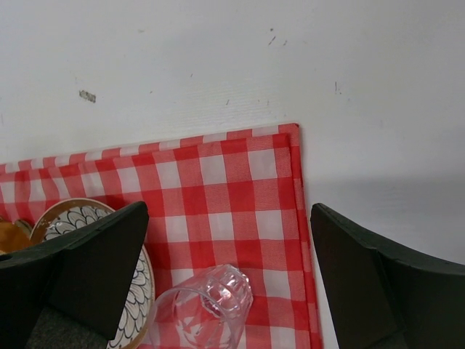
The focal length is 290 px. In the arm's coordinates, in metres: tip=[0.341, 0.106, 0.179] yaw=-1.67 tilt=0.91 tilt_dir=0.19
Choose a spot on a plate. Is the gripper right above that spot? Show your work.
Plate: at (73, 214)
Spot straight below the gripper: (286, 190)
Gap right in the image ~ -0.274 m
Gap up in the image ~ -0.038 m
Image right, in the arm's axes = (cos(yaw), sin(yaw)) = (cos(-1.67), sin(-1.67)) = (-0.099, -0.995)
Image up, in the arm's axes = (-sin(yaw), cos(yaw)) = (0.995, -0.099)
Move = gap right * image right + gap up * image up = -0.274 * (-0.099, -0.995) + (-0.038) * (0.995, -0.099) = (-0.011, 0.276) m
Target = tip + move = (0.341, 0.106) + (-0.011, 0.276) = (0.330, 0.382) m
Length of the move = sqrt((-0.011)**2 + 0.276**2) = 0.276 m
Lined up (within 0.02 m)? 0.276 >= 0.02, so no
